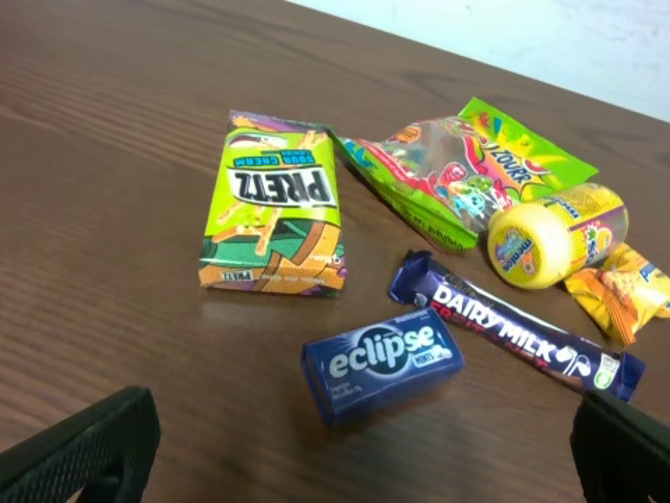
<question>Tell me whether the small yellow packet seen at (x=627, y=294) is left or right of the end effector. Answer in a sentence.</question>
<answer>With respect to the fingers, the small yellow packet seen at (x=627, y=294) is located on the right.</answer>
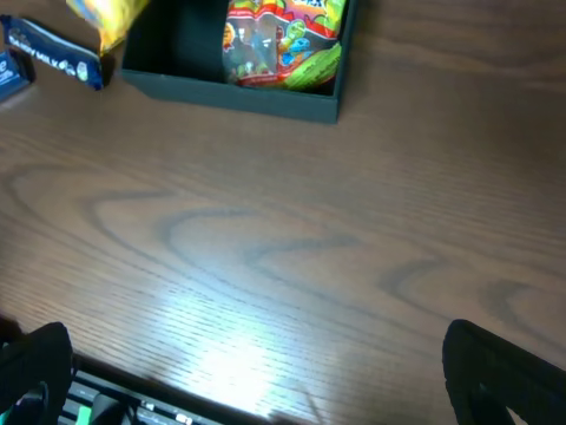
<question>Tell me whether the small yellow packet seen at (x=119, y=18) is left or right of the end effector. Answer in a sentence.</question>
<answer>With respect to the fingers, the small yellow packet seen at (x=119, y=18) is located on the left.</answer>
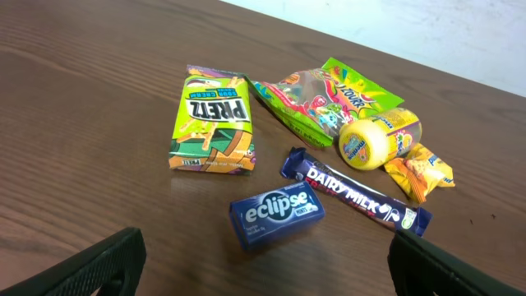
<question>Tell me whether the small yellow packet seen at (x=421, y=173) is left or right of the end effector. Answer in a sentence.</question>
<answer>With respect to the fingers, the small yellow packet seen at (x=421, y=173) is located on the right.</answer>
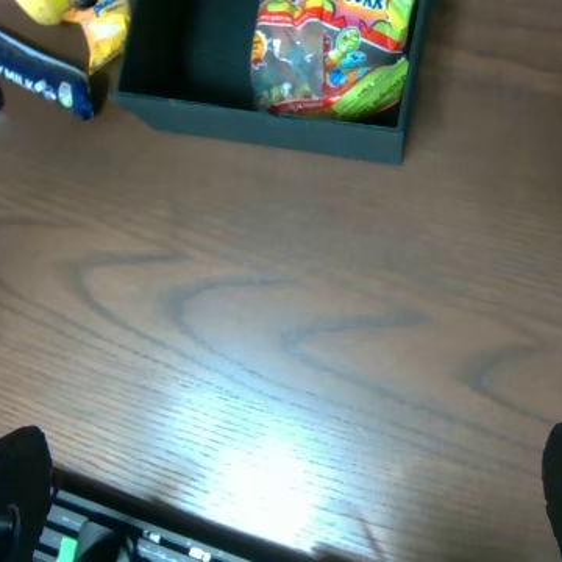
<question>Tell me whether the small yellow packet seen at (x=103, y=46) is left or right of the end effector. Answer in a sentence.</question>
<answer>With respect to the fingers, the small yellow packet seen at (x=103, y=46) is located on the left.</answer>
